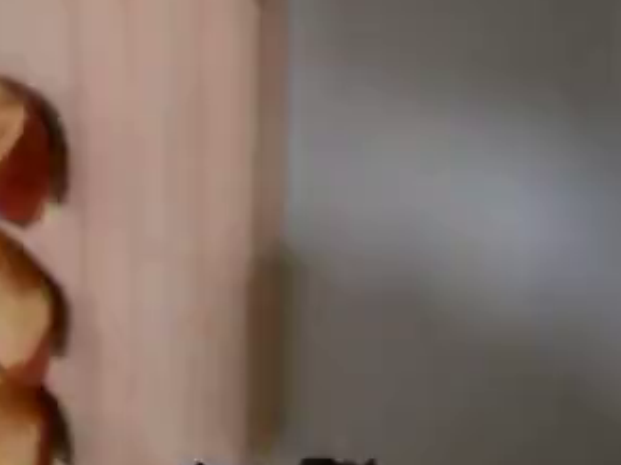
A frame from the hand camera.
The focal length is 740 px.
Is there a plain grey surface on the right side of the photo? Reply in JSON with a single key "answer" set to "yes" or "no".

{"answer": "yes"}

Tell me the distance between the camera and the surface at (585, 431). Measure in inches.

5.4 inches

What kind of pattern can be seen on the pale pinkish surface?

It has faint streaks running up and down, like wood grain.

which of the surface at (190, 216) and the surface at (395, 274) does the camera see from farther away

the surface at (190, 216)

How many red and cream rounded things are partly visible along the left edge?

Three of them

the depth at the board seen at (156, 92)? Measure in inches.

6.6 inches

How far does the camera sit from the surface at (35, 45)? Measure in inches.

7.5 inches

